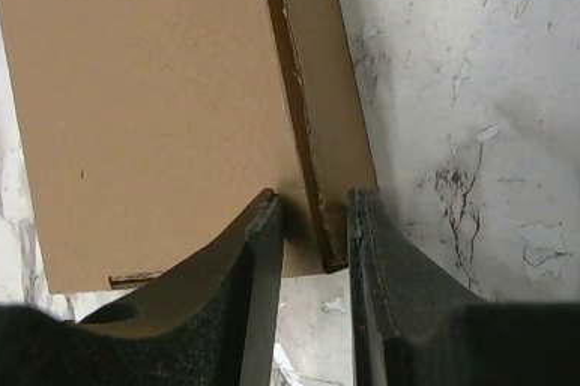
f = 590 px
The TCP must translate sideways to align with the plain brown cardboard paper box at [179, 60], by 3.9 centimeters left.
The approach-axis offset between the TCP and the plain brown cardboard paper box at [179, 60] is 4.0 centimeters.
